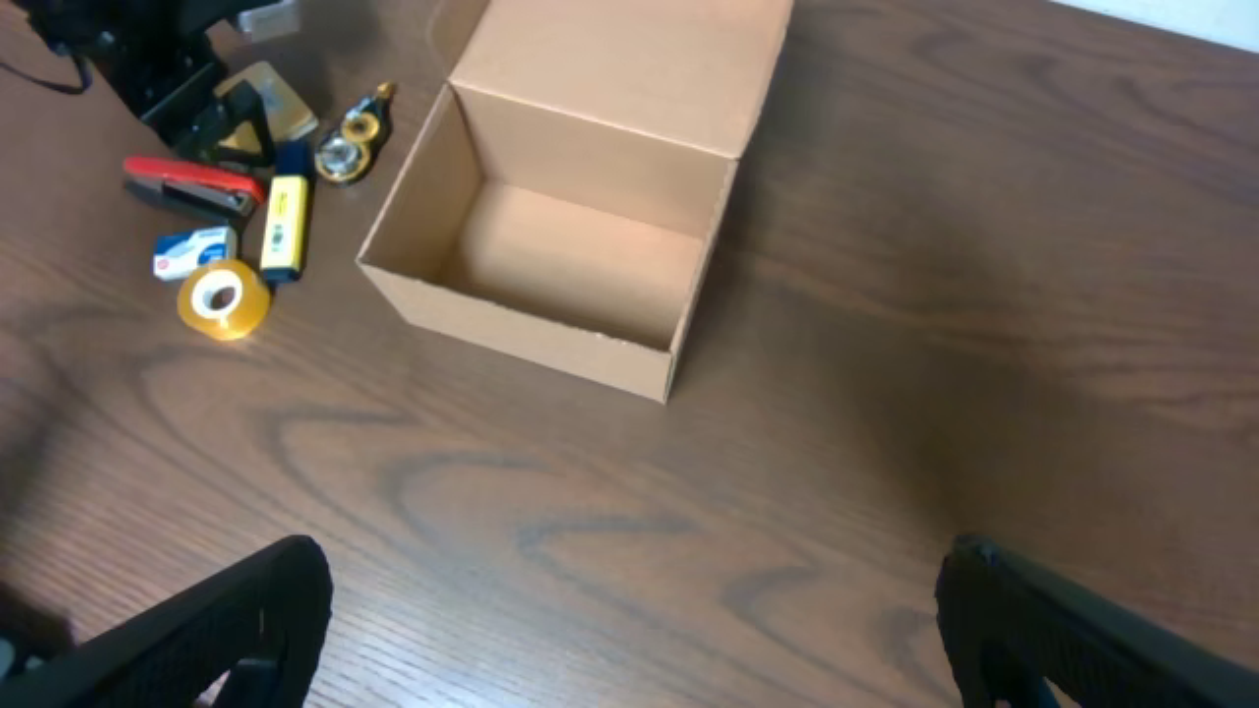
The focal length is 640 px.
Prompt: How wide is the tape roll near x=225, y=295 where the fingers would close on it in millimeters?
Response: 56 mm

